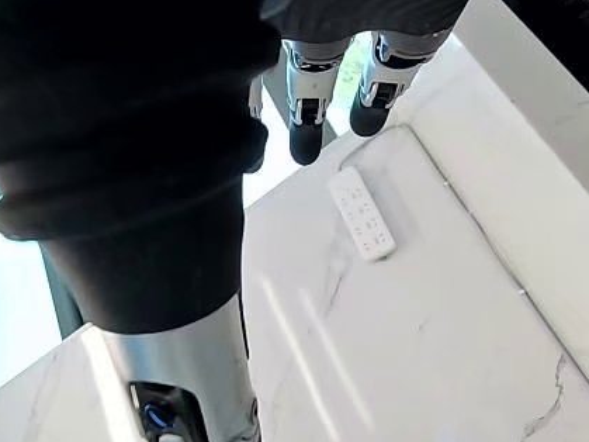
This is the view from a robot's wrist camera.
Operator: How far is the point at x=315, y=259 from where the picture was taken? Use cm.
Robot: 91.4 cm
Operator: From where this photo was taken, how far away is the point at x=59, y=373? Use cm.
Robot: 82.0 cm
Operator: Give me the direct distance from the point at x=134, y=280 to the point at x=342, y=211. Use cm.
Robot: 86.8 cm
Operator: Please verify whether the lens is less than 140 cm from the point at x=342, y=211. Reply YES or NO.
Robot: YES
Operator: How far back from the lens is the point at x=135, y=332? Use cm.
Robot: 6.4 cm
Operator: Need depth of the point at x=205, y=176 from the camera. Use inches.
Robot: 2.4 in
